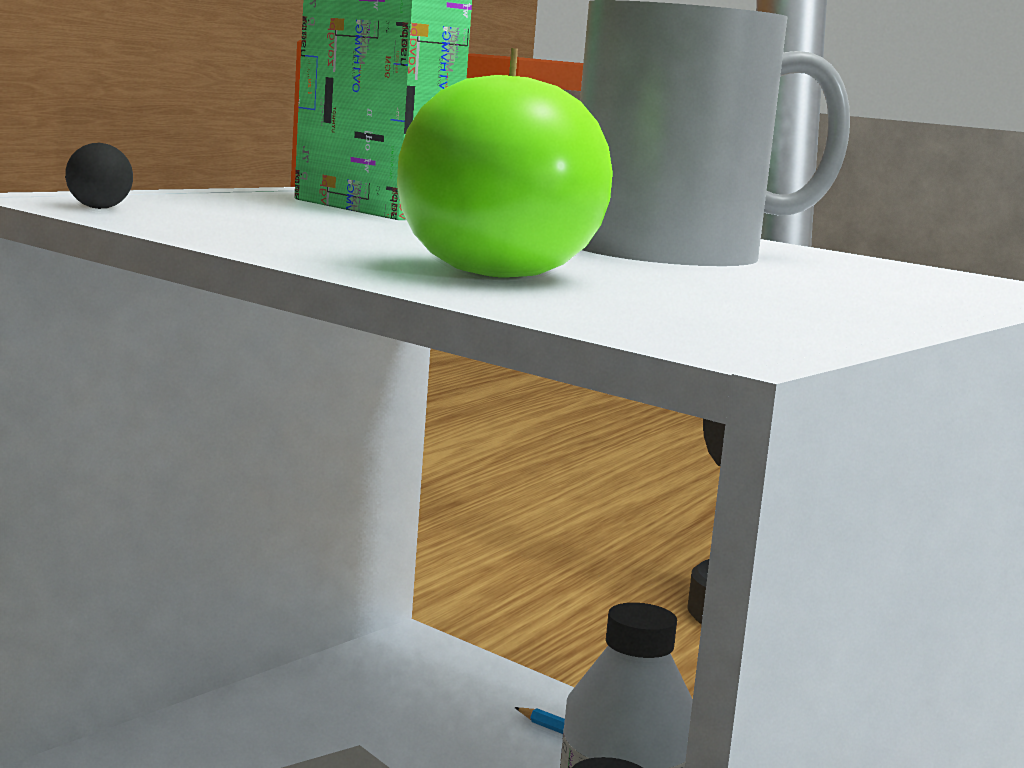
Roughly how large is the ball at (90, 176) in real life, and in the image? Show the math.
True span ~ 2.9 cm
Opposite edges: (65, 176), (132, 176)
Apparent span = 132 - 65 = 67 px
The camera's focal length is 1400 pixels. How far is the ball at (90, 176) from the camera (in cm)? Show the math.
Depth = focal length * true span / apparent span = 1400 * 2.9 / 67 = 60.6 cm
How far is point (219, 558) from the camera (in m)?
0.802
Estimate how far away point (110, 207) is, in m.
0.649
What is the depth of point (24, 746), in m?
0.724
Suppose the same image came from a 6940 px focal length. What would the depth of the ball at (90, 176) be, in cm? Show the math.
Depth = focal length * true span / apparent span = 6940 * 2.9 / 67 = 300.4 cm
